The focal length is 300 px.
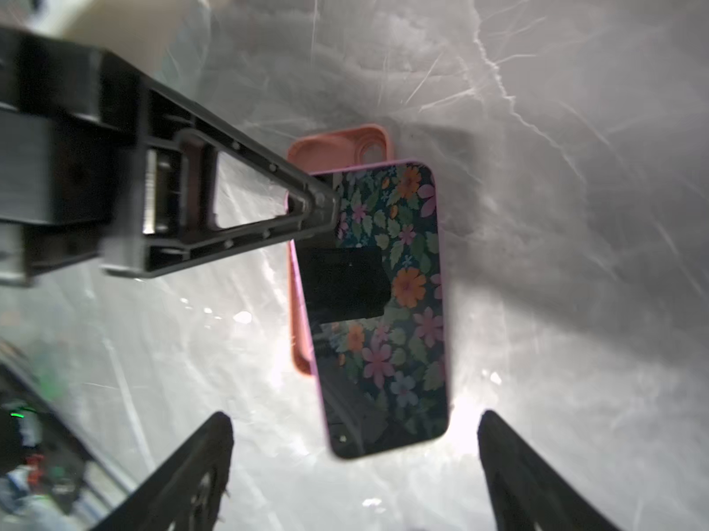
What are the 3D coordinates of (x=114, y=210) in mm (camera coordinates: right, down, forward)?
(-83, -18, 101)

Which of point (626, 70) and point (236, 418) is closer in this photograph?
point (626, 70)

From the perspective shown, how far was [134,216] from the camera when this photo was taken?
102mm

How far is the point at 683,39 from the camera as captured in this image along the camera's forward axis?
13.3 centimetres

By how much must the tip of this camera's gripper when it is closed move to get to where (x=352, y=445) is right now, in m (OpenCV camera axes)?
(0.001, 0.040, 0.062)

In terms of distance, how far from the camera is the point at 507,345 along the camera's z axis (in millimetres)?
166

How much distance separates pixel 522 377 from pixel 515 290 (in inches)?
1.75

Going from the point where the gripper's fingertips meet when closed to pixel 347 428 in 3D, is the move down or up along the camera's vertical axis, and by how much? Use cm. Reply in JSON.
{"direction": "down", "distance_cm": 3.1}

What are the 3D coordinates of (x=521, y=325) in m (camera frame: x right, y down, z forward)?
(0.090, 0.030, 0.163)

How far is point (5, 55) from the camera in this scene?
0.228 ft

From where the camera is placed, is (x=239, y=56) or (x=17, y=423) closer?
(x=239, y=56)

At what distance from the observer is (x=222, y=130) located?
10.9 centimetres

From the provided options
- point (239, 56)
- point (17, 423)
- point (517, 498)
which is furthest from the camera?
point (17, 423)

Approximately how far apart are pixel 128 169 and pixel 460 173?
0.155m

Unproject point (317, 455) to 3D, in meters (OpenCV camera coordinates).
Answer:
(-0.026, 0.126, 0.213)

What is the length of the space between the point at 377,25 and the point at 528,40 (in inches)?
3.41

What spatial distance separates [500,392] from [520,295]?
0.172 ft

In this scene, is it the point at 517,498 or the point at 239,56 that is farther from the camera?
the point at 239,56

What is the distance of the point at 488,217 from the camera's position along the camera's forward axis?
0.166m

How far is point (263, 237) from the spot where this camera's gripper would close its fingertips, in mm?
75

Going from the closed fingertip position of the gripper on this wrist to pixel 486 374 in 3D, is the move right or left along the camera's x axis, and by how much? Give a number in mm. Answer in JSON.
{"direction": "right", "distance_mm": 77}

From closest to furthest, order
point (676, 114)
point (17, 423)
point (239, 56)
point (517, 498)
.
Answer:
point (517, 498) → point (676, 114) → point (239, 56) → point (17, 423)

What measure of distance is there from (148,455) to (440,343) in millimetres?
127

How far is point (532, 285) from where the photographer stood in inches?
6.30

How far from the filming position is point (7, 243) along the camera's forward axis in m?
0.077

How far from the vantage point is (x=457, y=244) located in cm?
17.2

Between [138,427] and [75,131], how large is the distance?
0.299m
